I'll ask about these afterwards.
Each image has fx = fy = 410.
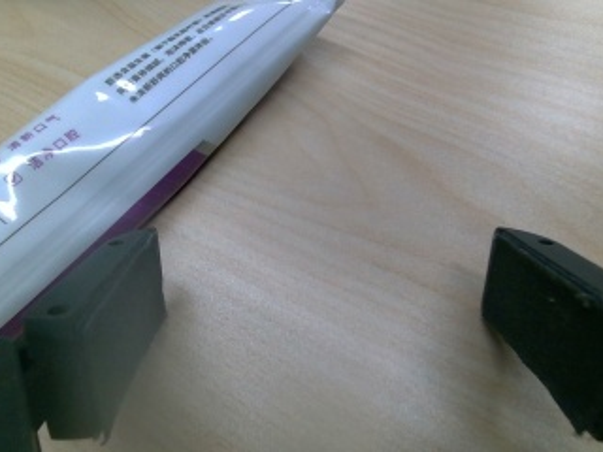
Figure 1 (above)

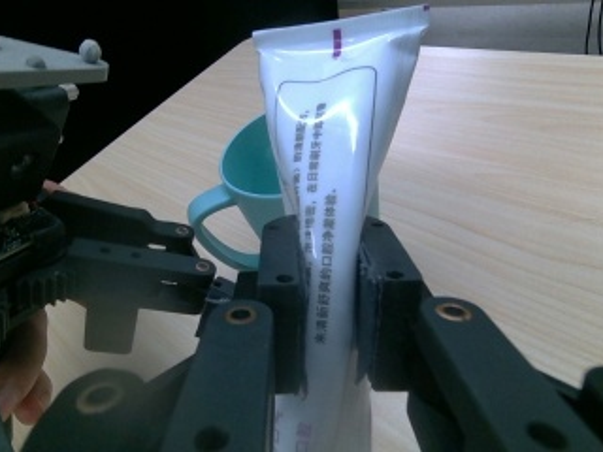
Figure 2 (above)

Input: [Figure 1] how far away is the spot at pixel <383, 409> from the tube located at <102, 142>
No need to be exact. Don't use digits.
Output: nine centimetres
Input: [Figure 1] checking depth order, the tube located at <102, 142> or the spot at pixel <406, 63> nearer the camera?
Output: the tube located at <102, 142>
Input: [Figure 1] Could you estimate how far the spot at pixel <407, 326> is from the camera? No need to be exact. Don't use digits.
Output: ten centimetres
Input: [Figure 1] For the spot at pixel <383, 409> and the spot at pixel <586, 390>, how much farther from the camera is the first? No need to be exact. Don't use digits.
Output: three centimetres
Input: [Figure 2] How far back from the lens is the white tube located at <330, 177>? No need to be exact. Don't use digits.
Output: nine centimetres
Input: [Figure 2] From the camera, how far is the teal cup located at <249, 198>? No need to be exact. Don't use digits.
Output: twenty-one centimetres
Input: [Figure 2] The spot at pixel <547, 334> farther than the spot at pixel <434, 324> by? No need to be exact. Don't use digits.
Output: sixteen centimetres
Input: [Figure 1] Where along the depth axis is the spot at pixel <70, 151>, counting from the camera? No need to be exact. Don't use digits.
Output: ten centimetres
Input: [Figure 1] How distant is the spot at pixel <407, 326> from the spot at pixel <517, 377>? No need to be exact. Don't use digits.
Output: three centimetres
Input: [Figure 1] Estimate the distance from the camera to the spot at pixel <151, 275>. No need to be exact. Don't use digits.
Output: eight centimetres
